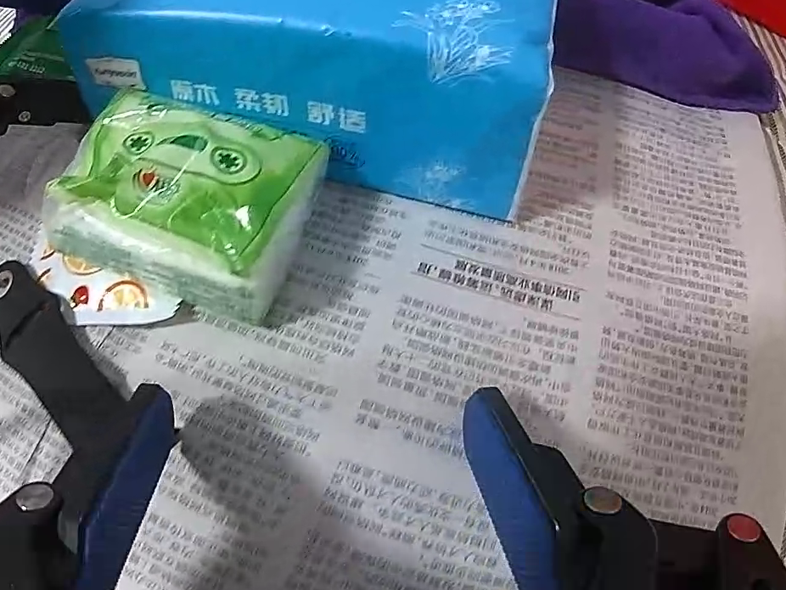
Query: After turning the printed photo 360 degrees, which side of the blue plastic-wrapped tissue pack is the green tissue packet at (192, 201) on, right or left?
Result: left
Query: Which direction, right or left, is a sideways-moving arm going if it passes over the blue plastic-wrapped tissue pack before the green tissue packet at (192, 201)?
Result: left
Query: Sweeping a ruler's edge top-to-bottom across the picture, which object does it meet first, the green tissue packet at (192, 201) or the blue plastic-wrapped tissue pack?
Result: the blue plastic-wrapped tissue pack
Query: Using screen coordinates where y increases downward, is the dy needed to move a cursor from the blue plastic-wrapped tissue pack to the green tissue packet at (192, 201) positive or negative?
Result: positive
